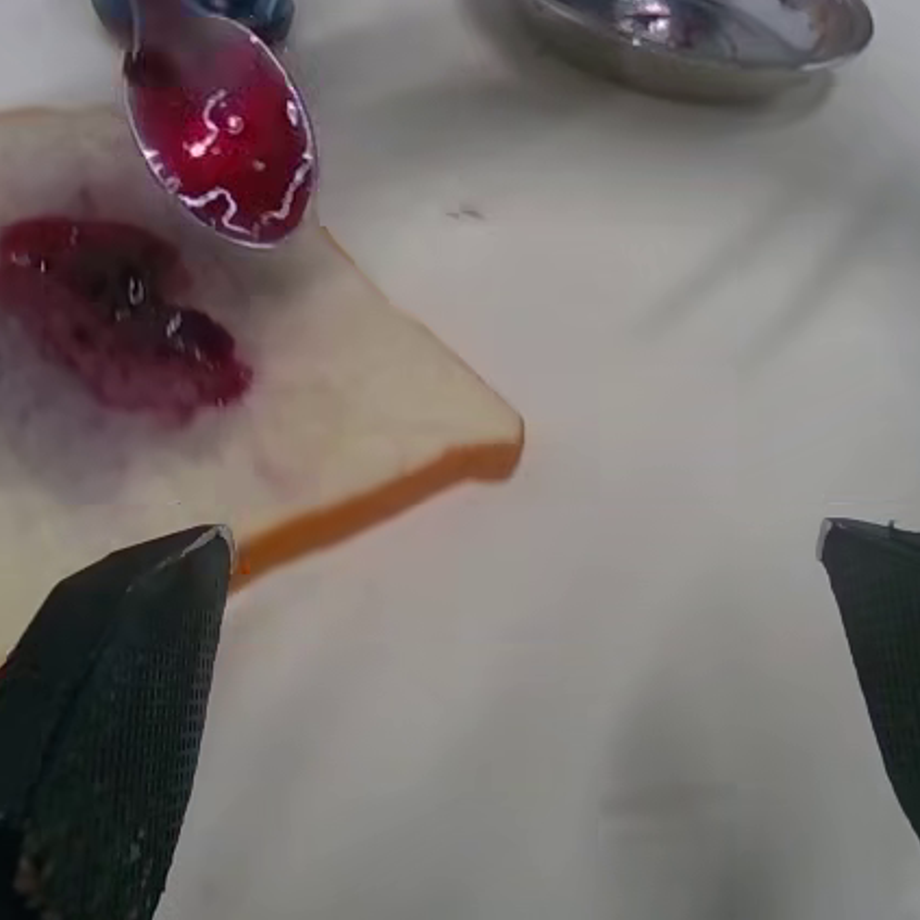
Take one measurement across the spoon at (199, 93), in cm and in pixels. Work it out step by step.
True size ≈ 2.8 cm
Edges: (133, 127), (275, 56)
Apparent size = sqrt((275 - 133)^2 + (127 - 56)^2) = 159 px
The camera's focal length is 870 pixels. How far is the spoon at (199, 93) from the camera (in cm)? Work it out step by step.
Depth = focal length * true size / apparent size = 870 * 2.8 / 159 = 15.3 cm
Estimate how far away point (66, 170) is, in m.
0.188
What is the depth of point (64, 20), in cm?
25.6
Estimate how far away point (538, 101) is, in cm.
27.6
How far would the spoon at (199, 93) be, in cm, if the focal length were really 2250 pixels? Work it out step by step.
Depth = focal length * true size / apparent size = 2250 * 2.8 / 159 = 39.6 cm
